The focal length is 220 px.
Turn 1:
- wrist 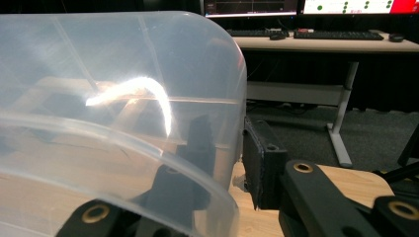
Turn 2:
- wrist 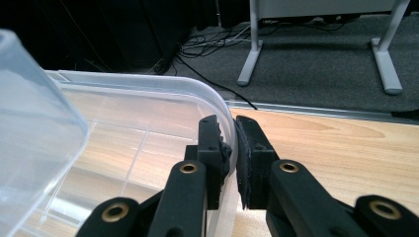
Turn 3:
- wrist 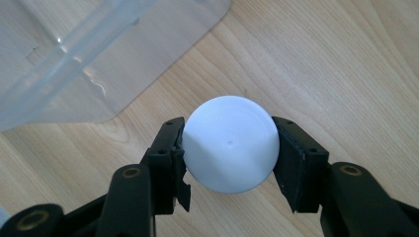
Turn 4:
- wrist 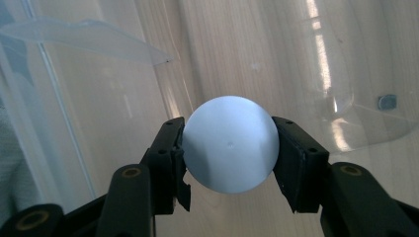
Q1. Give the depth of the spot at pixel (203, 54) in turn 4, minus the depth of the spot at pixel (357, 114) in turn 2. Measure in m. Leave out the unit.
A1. -0.91

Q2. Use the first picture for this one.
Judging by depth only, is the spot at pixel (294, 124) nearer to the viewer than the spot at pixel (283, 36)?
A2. no

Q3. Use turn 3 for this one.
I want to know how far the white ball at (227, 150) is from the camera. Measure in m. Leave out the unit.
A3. 0.09

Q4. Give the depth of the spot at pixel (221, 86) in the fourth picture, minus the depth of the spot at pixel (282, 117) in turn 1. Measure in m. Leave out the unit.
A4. -1.80

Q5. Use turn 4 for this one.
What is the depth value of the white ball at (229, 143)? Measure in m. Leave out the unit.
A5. 0.09

